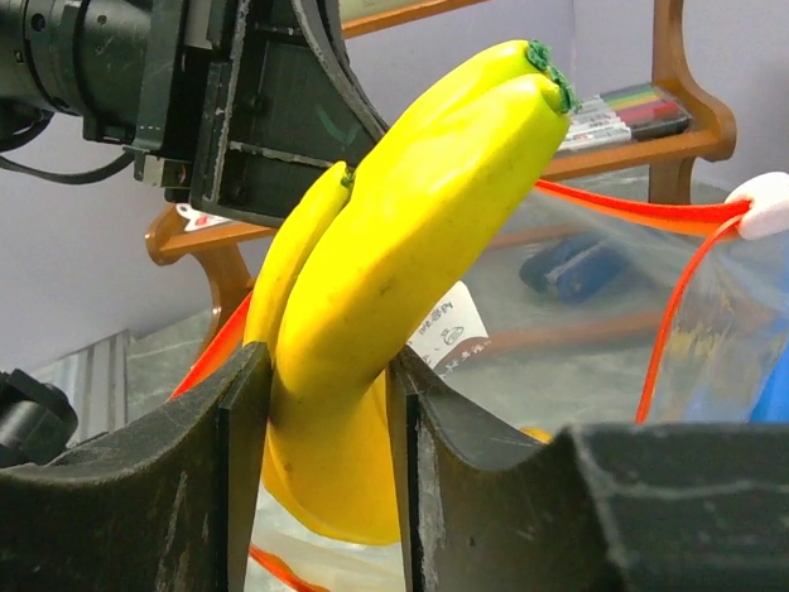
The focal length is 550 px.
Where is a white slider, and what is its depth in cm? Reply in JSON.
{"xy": [782, 203], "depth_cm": 13.7}
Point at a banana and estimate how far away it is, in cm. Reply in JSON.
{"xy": [437, 197], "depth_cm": 9.9}
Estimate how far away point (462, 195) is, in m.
0.097
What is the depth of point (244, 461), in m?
0.114
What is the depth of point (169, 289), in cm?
74.2
